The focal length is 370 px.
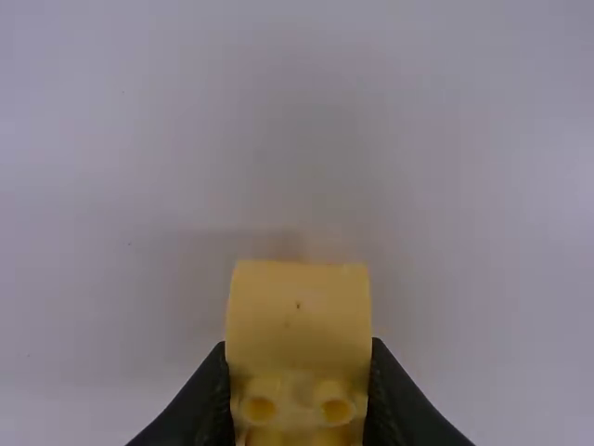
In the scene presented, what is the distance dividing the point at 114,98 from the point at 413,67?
0.245 feet

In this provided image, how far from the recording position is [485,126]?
0.09m

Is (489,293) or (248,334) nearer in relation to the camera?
(248,334)

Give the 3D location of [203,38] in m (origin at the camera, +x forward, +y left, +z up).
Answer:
(0.087, 0.023, 0.045)

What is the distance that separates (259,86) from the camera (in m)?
0.09

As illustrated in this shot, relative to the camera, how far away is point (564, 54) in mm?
88

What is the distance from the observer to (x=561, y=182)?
98 mm

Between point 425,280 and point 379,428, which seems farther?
point 425,280

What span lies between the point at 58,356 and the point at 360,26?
13.1 centimetres

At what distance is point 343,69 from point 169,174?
0.172 ft

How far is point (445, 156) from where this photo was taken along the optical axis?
3.76 inches

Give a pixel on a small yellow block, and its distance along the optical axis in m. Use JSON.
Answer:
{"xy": [298, 316], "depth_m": 0.079}

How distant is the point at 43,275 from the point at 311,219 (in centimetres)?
8.1

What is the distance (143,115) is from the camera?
92mm

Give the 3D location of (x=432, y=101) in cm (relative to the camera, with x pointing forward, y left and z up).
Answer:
(9.1, -3.4, 3.2)

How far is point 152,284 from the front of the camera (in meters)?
0.11

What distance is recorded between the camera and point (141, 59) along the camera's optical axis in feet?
0.29
